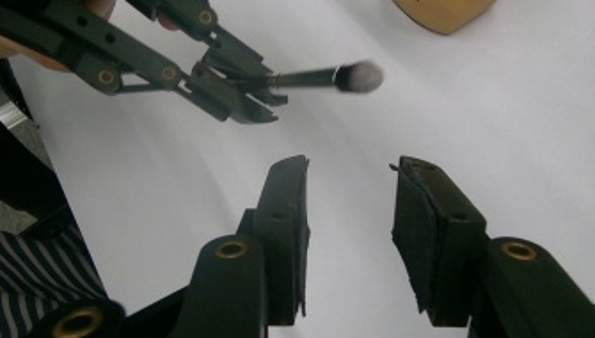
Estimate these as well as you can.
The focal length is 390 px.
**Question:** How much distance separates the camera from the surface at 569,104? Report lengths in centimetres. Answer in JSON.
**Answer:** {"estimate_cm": 23.7}

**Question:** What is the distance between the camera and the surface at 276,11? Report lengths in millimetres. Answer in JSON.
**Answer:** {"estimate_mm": 312}

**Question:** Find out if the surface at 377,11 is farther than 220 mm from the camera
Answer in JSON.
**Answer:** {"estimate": true}

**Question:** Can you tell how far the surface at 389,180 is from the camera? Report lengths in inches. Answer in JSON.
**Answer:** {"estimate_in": 9.4}

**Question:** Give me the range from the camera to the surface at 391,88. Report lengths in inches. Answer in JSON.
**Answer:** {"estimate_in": 10.4}

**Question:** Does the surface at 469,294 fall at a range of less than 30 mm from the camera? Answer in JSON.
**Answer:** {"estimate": false}

